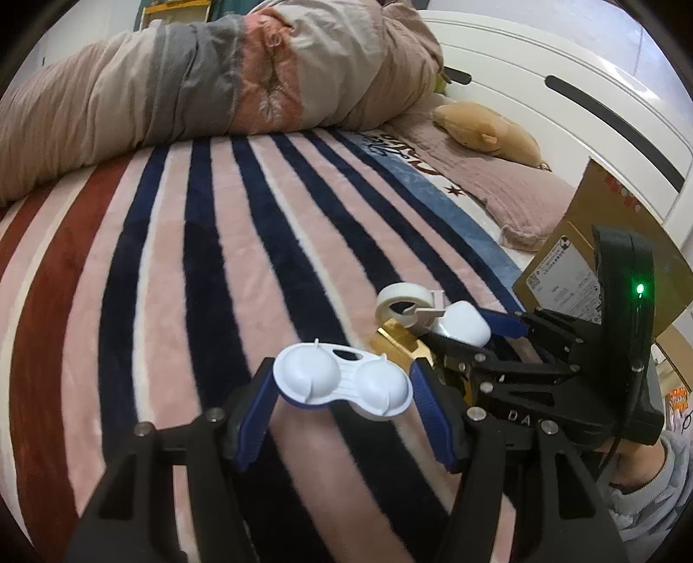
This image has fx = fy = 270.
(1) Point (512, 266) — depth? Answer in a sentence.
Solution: Its depth is about 29.2 cm.
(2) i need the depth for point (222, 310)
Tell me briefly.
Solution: Close to 15.9 cm.
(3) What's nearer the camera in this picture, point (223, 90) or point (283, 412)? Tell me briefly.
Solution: Point (283, 412), I think.
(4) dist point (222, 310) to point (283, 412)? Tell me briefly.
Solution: Straight line: 7.6 cm.
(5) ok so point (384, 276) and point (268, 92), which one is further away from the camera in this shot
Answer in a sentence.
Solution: Point (268, 92) is further.
